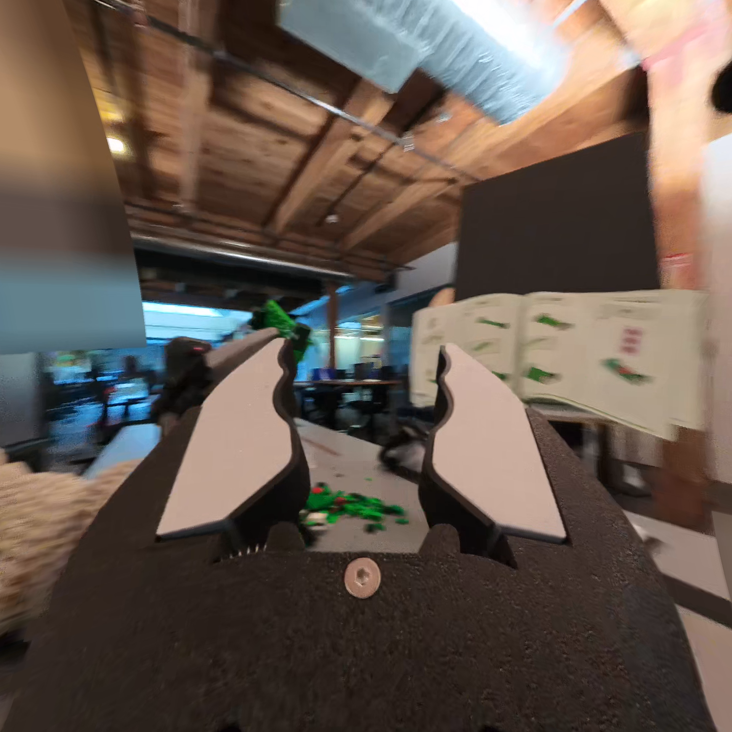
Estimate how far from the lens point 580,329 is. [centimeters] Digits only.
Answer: 41.8
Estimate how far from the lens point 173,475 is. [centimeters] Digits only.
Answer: 6.9
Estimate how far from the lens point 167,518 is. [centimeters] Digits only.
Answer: 6.1
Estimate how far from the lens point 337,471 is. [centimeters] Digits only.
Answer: 66.5
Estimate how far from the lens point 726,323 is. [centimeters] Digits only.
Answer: 252.6
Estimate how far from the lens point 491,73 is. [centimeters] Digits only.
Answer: 170.7
